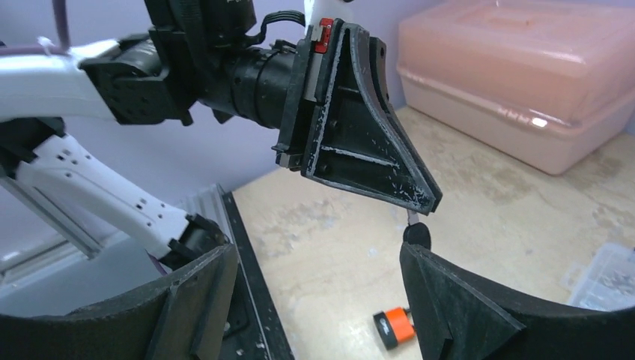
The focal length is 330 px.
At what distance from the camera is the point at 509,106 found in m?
0.547

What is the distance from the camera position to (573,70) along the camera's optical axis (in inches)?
17.13

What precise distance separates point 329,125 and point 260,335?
15.45 inches

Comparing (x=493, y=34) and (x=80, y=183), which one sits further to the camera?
(x=493, y=34)

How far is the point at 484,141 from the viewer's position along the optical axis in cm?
65.3

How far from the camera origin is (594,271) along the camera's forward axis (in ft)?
1.293

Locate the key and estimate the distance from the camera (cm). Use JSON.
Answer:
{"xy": [417, 232], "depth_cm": 21.7}

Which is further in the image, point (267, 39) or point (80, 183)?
point (267, 39)

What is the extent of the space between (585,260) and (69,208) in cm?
91.1

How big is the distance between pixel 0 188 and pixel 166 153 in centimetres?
35.9

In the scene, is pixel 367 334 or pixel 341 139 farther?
pixel 367 334

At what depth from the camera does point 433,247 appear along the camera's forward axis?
1.704 ft

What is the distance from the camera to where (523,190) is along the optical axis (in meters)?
0.555

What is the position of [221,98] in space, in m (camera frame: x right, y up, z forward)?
(-0.079, 0.066, 0.249)

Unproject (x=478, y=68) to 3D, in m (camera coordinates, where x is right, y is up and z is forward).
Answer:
(0.271, 0.203, 0.566)

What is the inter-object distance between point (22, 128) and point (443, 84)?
66.9 cm

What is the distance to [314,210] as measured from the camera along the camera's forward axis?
2.130ft

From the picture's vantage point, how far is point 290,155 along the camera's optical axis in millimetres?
207
